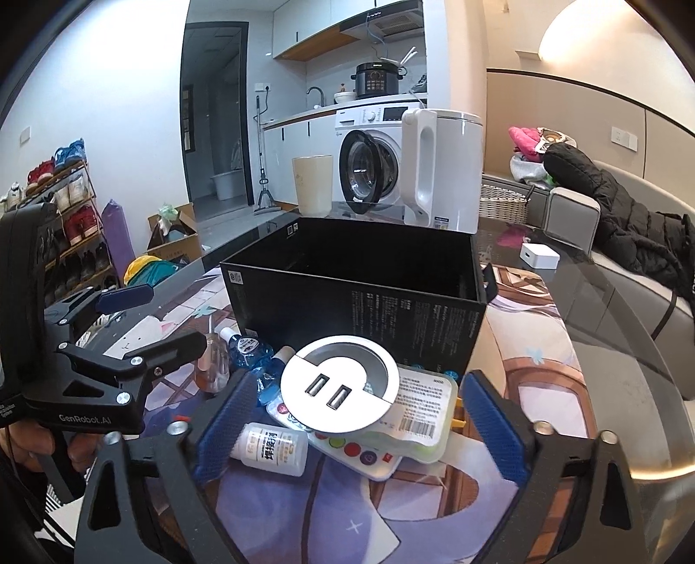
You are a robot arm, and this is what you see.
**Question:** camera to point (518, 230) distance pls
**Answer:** 0.497 m.

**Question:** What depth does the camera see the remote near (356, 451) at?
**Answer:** 0.125 m.

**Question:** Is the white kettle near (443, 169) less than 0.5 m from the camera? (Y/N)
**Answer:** Y.

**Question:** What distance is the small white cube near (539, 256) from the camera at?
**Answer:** 0.325 m.

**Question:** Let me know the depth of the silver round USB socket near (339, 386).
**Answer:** 0.120 m.

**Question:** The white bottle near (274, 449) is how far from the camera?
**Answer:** 0.114 m.

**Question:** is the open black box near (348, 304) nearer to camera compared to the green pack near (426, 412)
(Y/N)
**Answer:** N.

